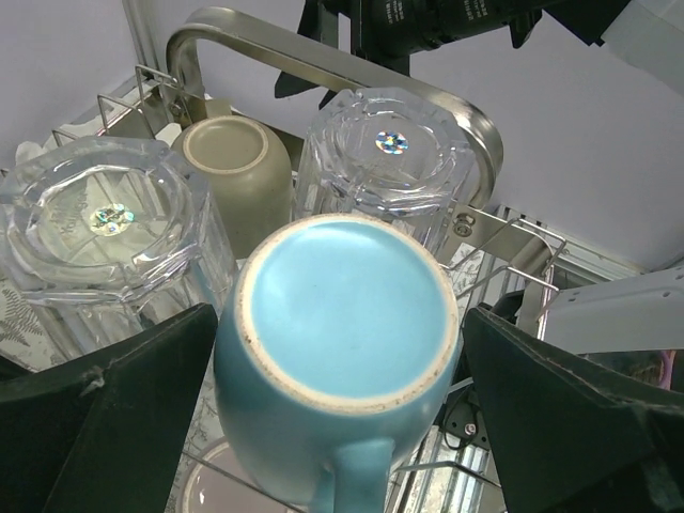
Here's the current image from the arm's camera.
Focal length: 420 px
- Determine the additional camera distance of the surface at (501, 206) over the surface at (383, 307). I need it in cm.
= 63.0
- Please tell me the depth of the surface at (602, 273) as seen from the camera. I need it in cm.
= 69.1
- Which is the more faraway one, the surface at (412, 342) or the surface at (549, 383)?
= surface at (412, 342)
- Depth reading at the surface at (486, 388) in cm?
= 12.3
